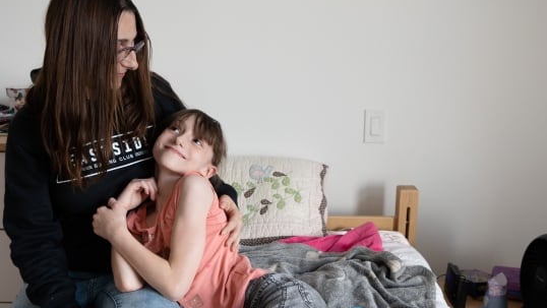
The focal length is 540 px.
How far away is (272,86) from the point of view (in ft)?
6.16

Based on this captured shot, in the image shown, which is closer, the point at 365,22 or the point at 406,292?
the point at 406,292

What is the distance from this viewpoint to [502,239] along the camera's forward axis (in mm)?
1964

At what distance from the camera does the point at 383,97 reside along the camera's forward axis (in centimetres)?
188

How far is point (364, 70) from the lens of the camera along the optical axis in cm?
186

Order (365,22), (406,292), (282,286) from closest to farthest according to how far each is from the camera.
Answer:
(282,286), (406,292), (365,22)

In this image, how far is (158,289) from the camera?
106 cm

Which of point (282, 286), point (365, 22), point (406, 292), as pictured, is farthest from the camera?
point (365, 22)

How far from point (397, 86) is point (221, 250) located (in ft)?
3.23

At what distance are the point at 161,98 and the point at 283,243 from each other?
563 millimetres

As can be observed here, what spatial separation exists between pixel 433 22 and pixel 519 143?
524 millimetres

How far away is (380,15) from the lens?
1828 mm

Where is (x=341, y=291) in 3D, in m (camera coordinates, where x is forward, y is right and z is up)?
(1.23, 0.15, -0.31)

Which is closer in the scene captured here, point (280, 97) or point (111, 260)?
point (111, 260)

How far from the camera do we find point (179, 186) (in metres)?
1.11

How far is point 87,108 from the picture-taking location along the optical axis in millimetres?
1128

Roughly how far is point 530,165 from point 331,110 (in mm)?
729

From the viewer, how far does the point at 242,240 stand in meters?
1.64

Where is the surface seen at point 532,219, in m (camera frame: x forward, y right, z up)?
(1.95, 0.93, -0.24)

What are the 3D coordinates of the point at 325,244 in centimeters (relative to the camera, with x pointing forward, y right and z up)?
(160, 16, -27)

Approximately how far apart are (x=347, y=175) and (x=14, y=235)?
114cm

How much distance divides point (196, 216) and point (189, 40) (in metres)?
0.95
